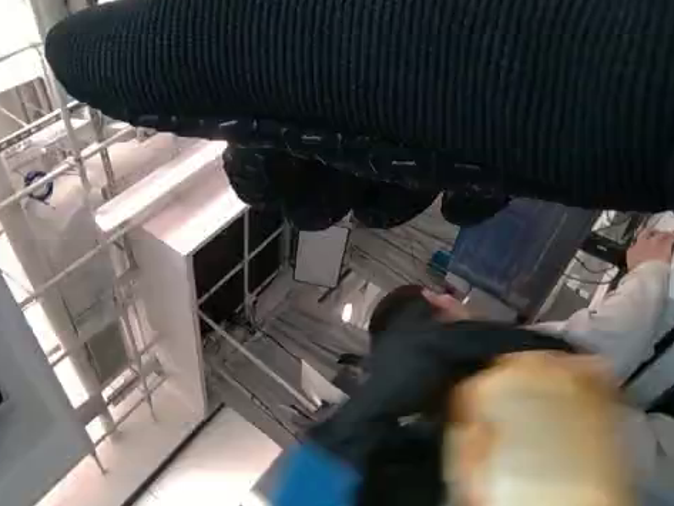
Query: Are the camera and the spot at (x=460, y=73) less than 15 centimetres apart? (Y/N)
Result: Y
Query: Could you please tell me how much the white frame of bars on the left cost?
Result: I'm afraid the photo can't tell me what it cost.
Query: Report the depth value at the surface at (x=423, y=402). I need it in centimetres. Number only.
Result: 16.7
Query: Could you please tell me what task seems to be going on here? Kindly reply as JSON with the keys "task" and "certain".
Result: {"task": "unclear; possibly handling a blurry tan object near the camera", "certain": false}
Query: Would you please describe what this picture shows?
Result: A tilted, partly blurred view of a cluttered indoor space, with a large black ribbed shape across the top, a white frame of bars on the left, and a blurry tan object near the bottom.
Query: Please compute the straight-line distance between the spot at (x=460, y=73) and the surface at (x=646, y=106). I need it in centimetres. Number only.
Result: 2.1
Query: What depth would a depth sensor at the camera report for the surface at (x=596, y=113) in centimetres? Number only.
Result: 6.7
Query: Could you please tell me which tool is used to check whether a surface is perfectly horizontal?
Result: A spirit level.
